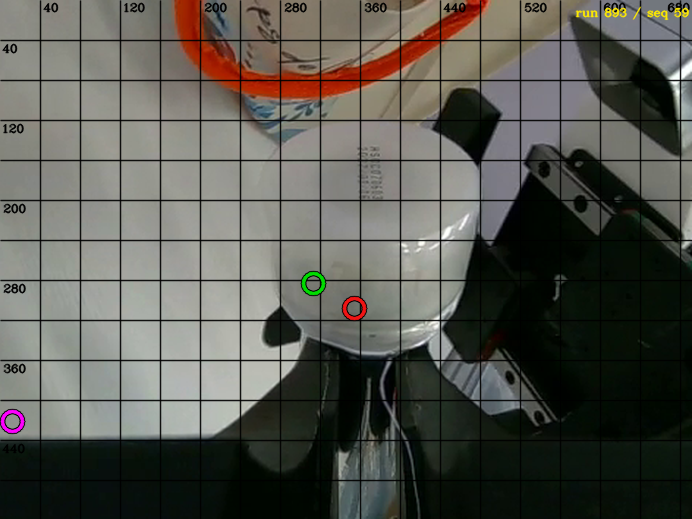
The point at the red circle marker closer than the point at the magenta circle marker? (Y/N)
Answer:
Y
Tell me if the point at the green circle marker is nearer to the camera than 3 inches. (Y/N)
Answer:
N
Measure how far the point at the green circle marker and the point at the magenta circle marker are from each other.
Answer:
~9.0 inches
